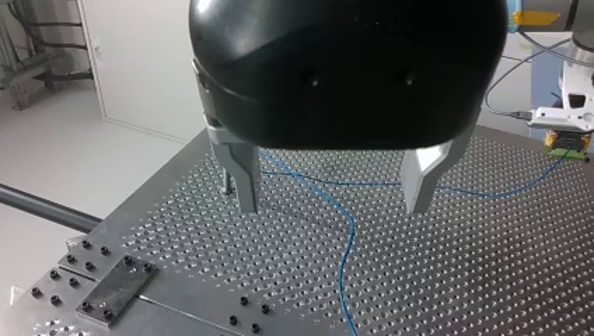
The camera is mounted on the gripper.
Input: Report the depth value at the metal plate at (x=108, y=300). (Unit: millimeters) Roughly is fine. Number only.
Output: 530
